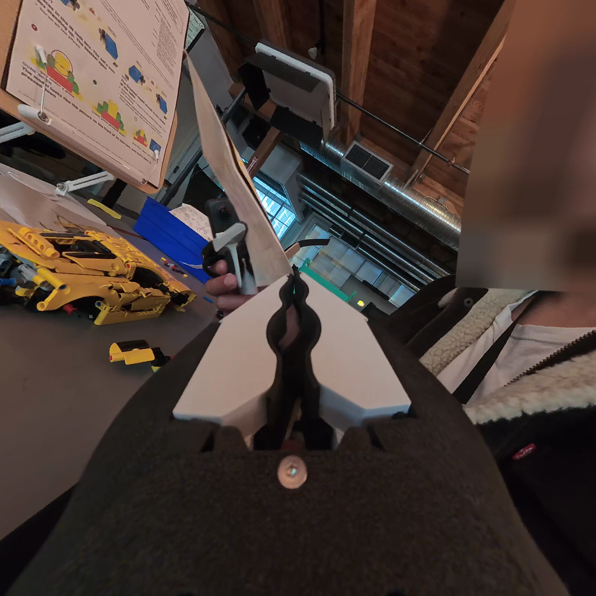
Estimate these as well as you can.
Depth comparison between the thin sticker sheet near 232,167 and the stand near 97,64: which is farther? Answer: the stand
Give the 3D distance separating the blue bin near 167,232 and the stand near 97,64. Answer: approximately 0.34 metres
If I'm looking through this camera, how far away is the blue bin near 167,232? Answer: approximately 0.69 metres
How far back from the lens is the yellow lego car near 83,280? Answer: approximately 0.23 metres
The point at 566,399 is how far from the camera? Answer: approximately 0.13 metres
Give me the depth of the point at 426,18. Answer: approximately 2.25 metres
